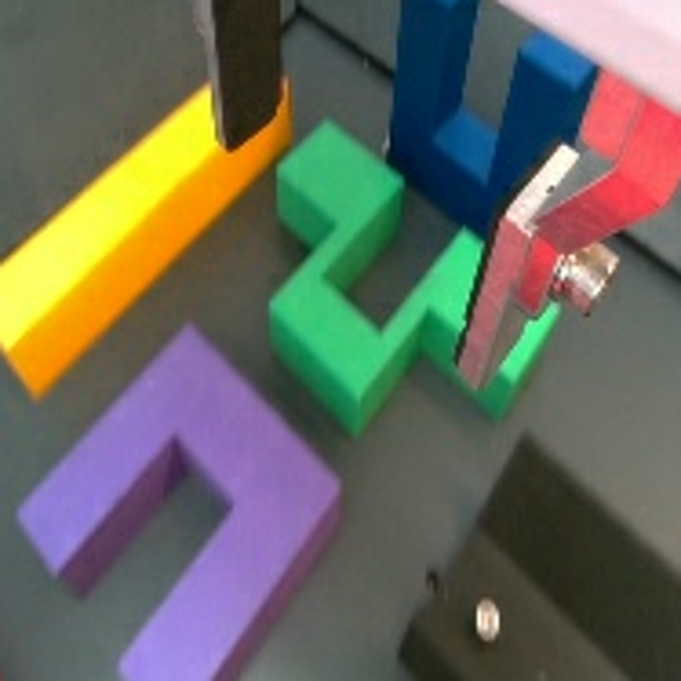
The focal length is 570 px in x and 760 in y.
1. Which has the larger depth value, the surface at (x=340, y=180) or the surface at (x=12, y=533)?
surface at (x=340, y=180)
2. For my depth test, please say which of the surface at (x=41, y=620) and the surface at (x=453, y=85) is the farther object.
surface at (x=453, y=85)
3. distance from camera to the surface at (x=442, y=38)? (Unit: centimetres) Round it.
29
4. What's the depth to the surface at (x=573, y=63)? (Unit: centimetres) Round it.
26
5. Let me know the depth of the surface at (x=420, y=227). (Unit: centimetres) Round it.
35
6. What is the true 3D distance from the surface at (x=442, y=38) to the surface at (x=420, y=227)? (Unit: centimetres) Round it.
9
